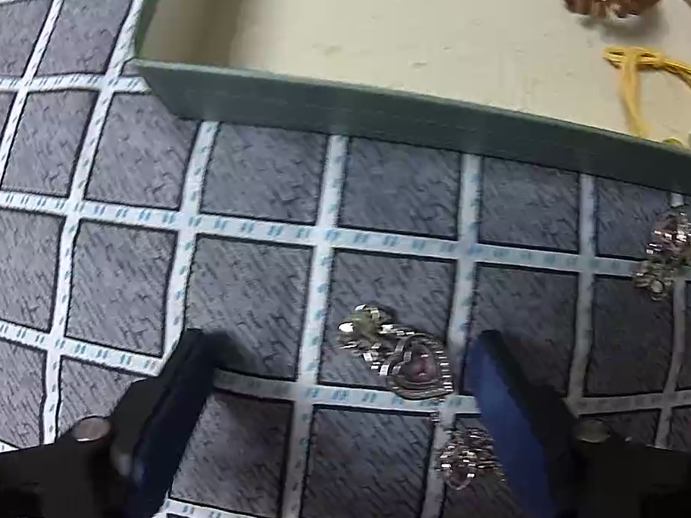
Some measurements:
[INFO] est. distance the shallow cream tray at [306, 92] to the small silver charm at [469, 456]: 97 millimeters.
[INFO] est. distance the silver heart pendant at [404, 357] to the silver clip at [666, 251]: 85 millimeters.
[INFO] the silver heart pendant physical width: 15 millimeters.
